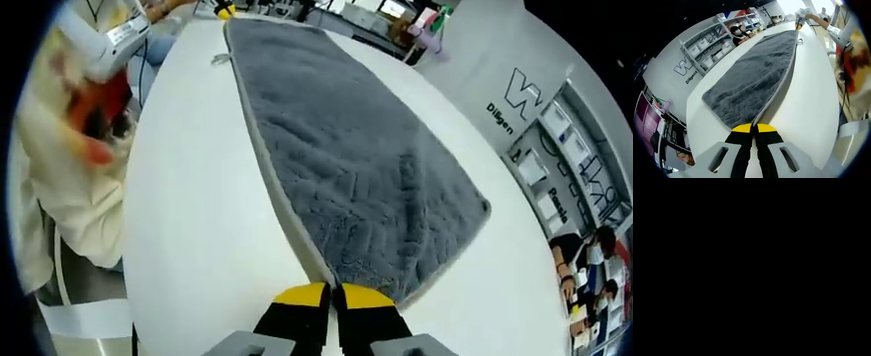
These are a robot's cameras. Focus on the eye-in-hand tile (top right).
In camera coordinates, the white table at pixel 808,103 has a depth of 3.9 in.
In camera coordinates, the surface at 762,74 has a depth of 8.0 in.
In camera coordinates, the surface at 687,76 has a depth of 71.3 in.
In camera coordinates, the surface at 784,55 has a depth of 8.7 in.
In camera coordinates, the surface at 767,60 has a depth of 9.7 in.
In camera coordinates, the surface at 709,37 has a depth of 83.4 in.
